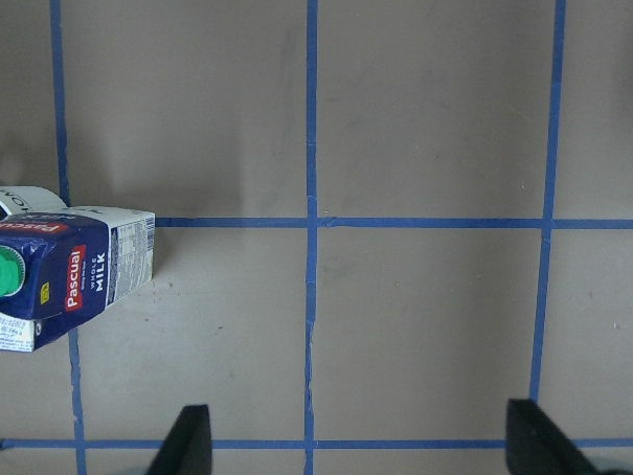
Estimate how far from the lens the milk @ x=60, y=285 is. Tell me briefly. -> The milk @ x=60, y=285 appears at a camera distance of 321mm.
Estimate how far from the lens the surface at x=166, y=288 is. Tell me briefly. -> The surface at x=166, y=288 appears at a camera distance of 496mm.
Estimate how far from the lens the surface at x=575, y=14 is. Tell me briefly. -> The surface at x=575, y=14 appears at a camera distance of 460mm.
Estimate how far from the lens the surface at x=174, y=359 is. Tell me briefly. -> The surface at x=174, y=359 appears at a camera distance of 506mm.
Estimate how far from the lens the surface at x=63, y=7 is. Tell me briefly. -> The surface at x=63, y=7 appears at a camera distance of 458mm.
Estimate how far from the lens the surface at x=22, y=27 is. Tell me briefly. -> The surface at x=22, y=27 appears at a camera distance of 460mm.
